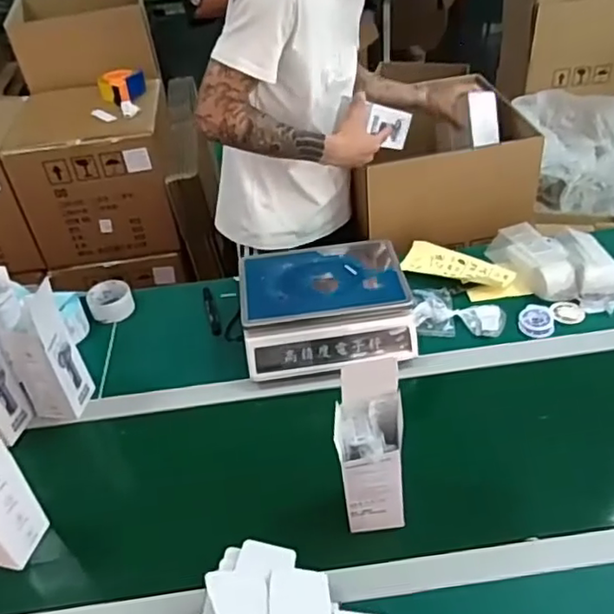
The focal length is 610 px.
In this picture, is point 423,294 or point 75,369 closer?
point 75,369

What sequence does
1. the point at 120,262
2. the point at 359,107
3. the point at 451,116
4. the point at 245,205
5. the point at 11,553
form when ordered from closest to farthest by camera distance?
1. the point at 11,553
2. the point at 359,107
3. the point at 245,205
4. the point at 451,116
5. the point at 120,262

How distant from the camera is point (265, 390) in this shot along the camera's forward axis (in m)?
1.01

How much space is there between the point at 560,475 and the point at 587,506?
0.07 m

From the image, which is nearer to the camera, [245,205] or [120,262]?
[245,205]

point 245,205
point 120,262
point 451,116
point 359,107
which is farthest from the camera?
point 120,262

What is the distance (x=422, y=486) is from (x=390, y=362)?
683mm

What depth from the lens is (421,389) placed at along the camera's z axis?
1331 millimetres

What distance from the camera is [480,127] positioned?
137.7 centimetres

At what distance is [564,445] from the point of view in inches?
43.42

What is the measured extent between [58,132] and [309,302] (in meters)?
0.94

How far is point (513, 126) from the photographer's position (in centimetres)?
133.9

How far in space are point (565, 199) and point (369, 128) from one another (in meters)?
1.29

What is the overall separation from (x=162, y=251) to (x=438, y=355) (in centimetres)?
102.2

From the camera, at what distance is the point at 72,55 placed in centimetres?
180.2

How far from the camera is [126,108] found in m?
1.65

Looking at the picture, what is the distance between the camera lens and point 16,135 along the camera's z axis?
152.9cm

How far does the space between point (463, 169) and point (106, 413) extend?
856mm

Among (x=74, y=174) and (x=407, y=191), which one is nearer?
(x=407, y=191)

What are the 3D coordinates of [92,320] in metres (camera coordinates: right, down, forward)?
(-0.415, 0.026, 1.182)

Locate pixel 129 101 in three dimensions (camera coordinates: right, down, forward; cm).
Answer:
(-48.2, -56.0, 166.2)

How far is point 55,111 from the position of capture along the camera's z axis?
1589 millimetres

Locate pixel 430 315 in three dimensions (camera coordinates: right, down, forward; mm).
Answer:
(223, 15, 1103)
